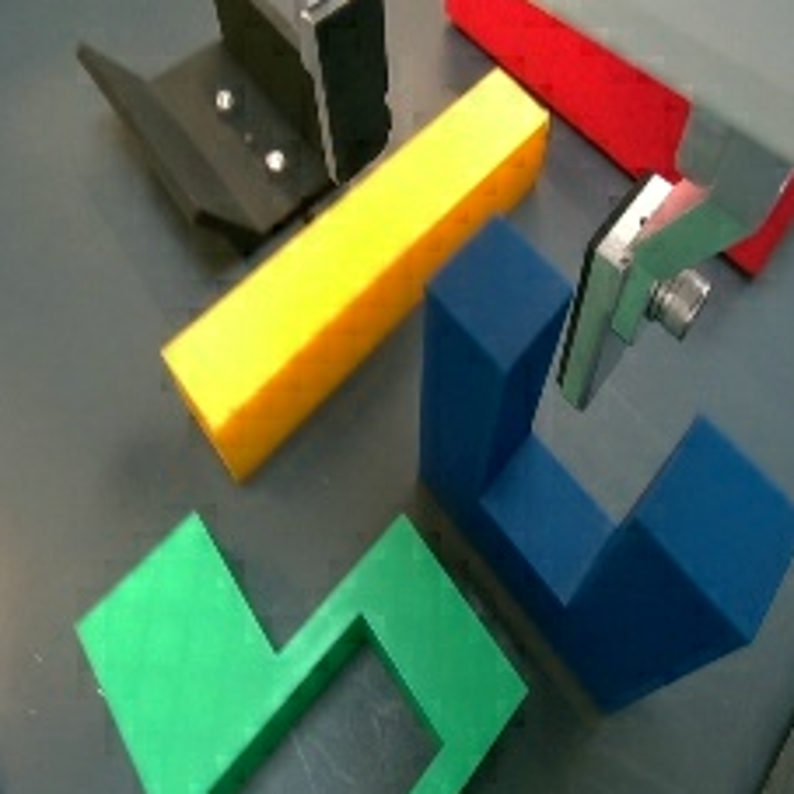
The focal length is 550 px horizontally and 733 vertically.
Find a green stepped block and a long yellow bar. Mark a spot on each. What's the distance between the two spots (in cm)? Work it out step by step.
Green stepped block: at (197, 690), depth ≈ 17.1 cm
Long yellow bar: at (288, 337), depth ≈ 21.6 cm
Difference in the image plane ≈ 8.7 cm
Depth difference = 21.6 − 17.1 = 4.5 cm
Straight-line distance = √(difference in the image plane² + depth difference²) = √(8.7² + 4.5²) = 9.8 cm
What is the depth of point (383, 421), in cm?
24.5
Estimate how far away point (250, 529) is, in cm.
22.2
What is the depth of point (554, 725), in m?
0.20
